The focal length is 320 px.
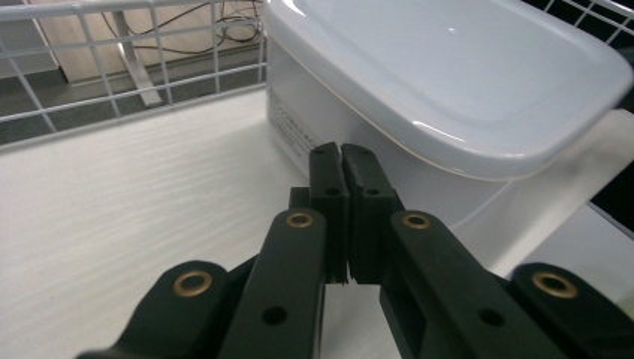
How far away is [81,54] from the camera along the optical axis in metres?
1.425

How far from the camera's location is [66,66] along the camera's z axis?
1.361 meters

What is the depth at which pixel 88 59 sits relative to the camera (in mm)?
1418

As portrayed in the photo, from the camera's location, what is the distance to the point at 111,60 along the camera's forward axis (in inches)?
55.64

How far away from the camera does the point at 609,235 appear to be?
429 mm

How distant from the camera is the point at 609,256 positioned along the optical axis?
0.406 m

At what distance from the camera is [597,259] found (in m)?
0.399

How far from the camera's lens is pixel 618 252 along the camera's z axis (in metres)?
0.414

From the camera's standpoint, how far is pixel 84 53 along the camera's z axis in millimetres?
1437
